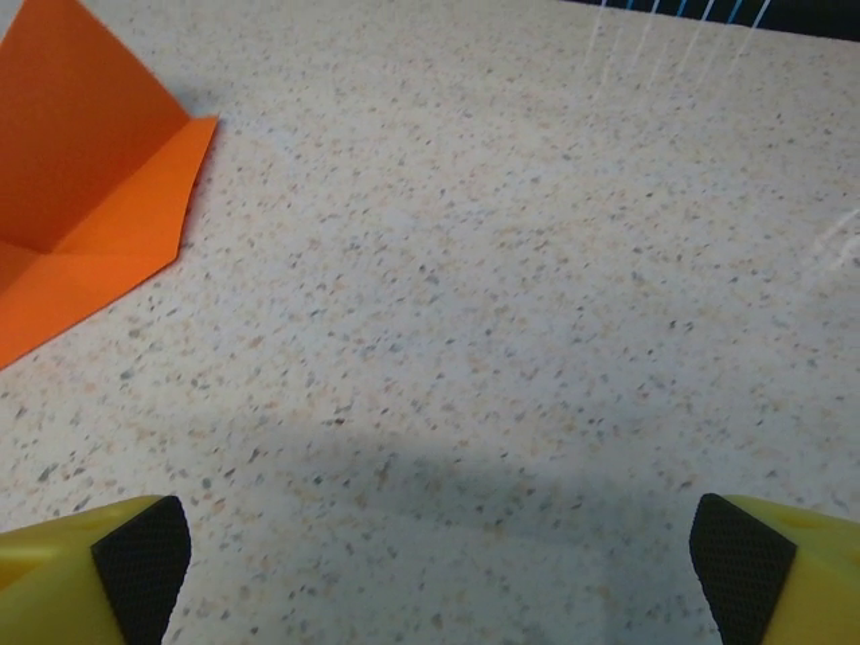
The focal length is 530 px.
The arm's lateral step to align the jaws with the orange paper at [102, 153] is 0.141m to the left.
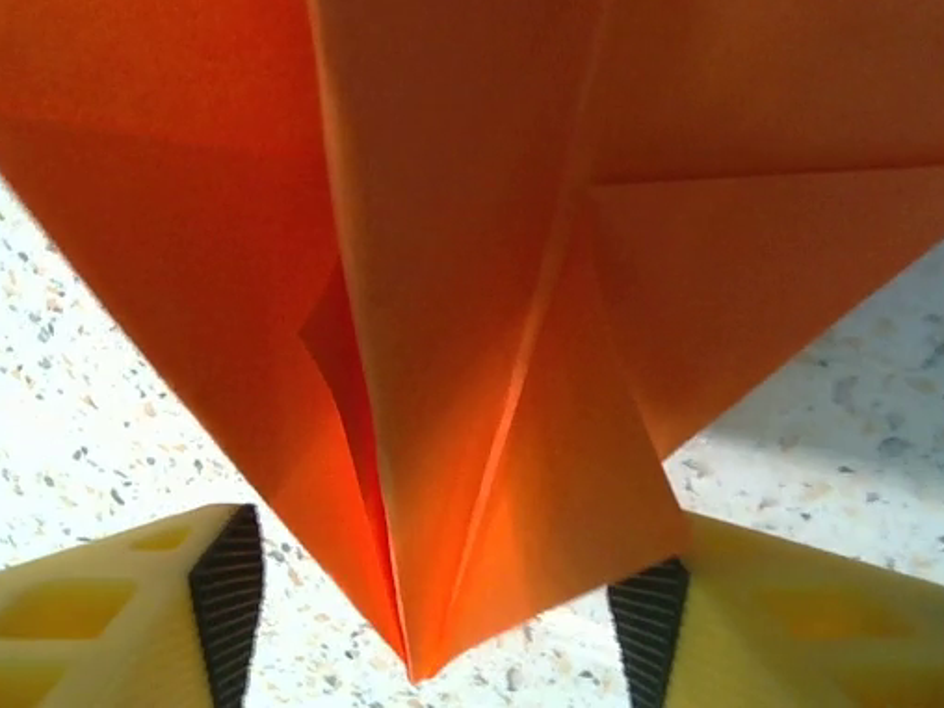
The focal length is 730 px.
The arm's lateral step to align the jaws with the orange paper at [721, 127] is 0.035m to the right.
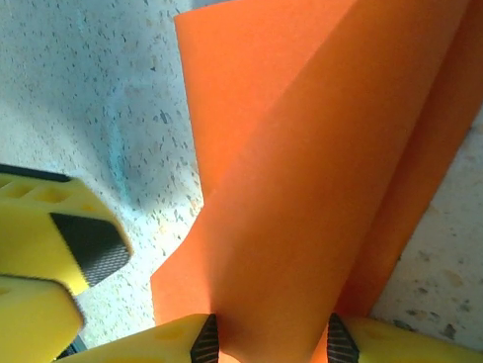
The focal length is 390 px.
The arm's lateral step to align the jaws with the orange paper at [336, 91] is 0.011m to the right.
